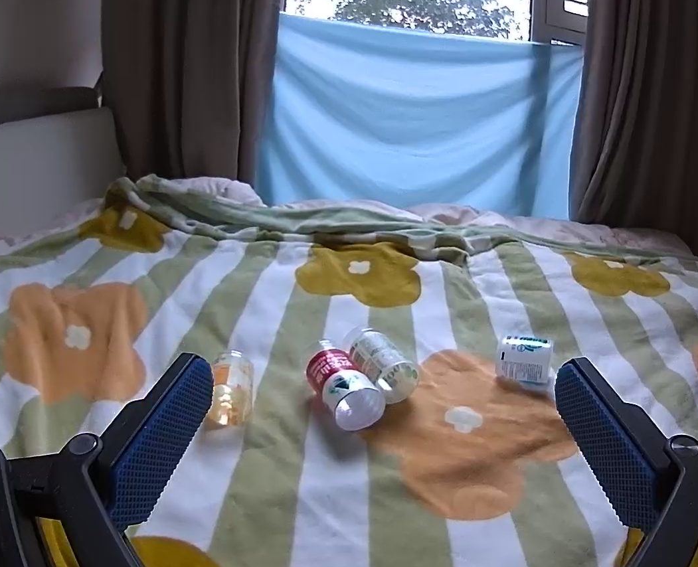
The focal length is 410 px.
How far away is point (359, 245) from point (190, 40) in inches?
30.14

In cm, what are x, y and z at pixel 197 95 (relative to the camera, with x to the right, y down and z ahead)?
(-44.2, -51.8, 101.7)

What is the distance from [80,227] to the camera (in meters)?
0.735

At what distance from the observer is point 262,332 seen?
0.620 m

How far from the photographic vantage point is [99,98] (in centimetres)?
105.8

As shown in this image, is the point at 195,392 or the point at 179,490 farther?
the point at 179,490

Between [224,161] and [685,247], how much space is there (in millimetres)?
1468

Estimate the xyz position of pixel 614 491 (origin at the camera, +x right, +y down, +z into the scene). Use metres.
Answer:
(0.058, 0.050, 0.070)

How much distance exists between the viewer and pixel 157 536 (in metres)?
0.289

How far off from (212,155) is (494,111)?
0.910 metres

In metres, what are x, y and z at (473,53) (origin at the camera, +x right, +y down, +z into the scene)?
(0.397, -0.744, 1.130)

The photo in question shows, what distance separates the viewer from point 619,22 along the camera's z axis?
86.0 cm

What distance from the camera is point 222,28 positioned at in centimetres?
93.2

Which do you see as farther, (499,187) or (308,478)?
(499,187)

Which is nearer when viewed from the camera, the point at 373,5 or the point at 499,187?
the point at 373,5

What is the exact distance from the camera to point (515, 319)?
26.02 inches

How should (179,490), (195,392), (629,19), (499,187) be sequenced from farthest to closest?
(499,187), (629,19), (179,490), (195,392)

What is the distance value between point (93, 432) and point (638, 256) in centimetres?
120.7

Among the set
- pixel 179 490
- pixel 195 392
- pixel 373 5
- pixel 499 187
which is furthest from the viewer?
pixel 499 187

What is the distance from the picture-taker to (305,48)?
3.757 ft

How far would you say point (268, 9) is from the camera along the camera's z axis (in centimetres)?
96.6

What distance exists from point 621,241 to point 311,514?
3.701 feet

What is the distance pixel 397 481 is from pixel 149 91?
1224 millimetres
